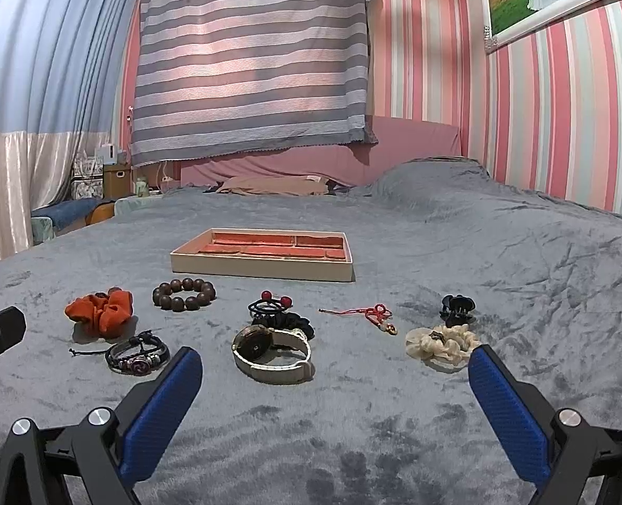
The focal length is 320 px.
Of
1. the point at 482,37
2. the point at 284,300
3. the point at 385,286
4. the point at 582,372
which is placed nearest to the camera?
the point at 582,372

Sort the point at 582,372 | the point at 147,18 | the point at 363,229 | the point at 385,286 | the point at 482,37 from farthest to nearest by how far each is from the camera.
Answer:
1. the point at 147,18
2. the point at 482,37
3. the point at 363,229
4. the point at 385,286
5. the point at 582,372

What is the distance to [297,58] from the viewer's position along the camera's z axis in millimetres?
1931

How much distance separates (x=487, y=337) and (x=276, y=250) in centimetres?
48.7

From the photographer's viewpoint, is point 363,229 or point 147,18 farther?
point 147,18

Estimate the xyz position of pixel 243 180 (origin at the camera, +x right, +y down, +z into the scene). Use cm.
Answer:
(-44.0, -46.2, 202.6)

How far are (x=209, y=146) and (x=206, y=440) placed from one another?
2170mm

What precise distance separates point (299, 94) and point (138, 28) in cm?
161.3

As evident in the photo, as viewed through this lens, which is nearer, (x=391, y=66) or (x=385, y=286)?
(x=385, y=286)

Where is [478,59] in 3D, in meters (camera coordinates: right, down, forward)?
(1.124, -1.346, 1.717)

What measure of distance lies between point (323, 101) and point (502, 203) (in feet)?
5.224

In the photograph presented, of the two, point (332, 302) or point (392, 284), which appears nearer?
point (332, 302)

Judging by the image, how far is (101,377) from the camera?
0.252 m

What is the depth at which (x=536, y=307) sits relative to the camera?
1.258ft

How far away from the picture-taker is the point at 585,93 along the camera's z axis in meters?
0.841

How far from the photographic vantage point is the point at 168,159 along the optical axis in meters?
2.107

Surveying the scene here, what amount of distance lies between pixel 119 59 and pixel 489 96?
285.4 centimetres

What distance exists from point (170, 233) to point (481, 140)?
6.255ft

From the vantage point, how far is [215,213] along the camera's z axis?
1214 mm

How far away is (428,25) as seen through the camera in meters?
1.933

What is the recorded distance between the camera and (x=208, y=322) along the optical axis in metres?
0.379

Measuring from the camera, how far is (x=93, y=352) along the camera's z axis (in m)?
0.286

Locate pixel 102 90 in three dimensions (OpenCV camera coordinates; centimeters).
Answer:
(-172.4, -131.5, 199.0)
